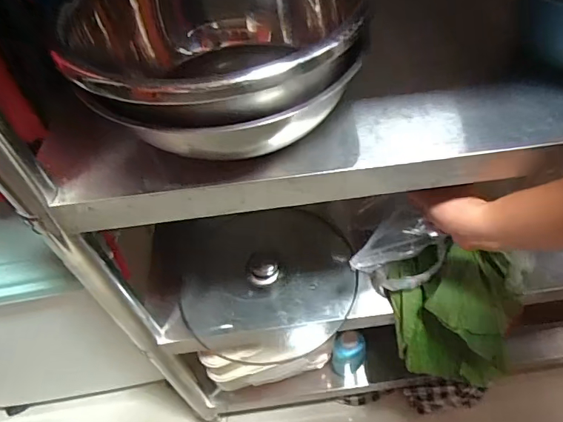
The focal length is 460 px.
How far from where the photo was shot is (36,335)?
2.847 ft

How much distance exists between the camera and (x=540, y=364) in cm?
87.1

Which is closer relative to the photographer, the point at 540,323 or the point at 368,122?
the point at 368,122

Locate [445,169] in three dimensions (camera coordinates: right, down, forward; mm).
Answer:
(153, -38, 411)

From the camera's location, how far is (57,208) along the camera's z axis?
1.380 feet

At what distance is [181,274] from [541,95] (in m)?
0.583

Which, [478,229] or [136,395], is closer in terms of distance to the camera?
[478,229]

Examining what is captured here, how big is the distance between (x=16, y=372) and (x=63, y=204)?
0.627 m

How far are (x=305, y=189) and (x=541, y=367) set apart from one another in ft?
2.530

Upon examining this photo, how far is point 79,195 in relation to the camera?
16.51 inches

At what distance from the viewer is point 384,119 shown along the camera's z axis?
0.442 meters

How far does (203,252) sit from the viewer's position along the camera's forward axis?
2.516ft

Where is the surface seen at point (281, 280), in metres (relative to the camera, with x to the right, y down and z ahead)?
(0.002, 0.101, 0.668)

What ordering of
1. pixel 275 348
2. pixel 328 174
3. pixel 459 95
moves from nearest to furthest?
pixel 328 174
pixel 459 95
pixel 275 348

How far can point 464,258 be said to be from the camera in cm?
57.7

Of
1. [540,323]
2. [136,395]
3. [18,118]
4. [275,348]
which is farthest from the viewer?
[136,395]

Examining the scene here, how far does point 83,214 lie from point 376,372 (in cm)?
65.8

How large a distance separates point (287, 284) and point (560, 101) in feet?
1.375

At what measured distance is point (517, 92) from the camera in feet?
1.469

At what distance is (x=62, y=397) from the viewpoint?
3.179ft

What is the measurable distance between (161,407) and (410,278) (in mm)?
642

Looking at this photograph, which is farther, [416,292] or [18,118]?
[416,292]

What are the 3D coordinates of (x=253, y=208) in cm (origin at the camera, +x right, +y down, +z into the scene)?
(-2.5, -0.2, 43.6)
